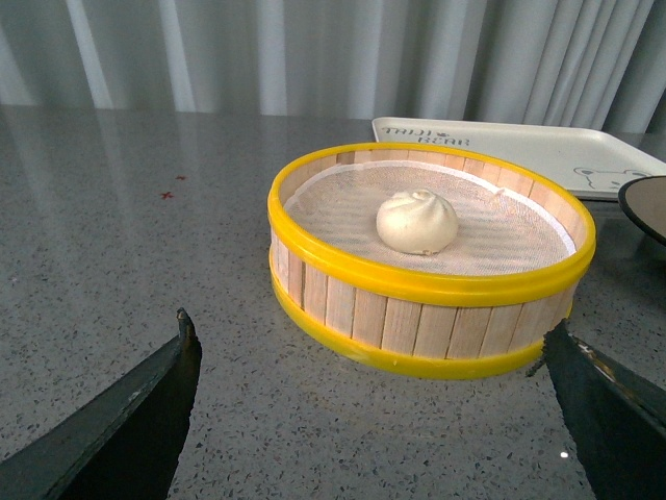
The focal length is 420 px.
Fingertips: closer than 210 mm to the basket at 432,314? Answer yes or no.
yes

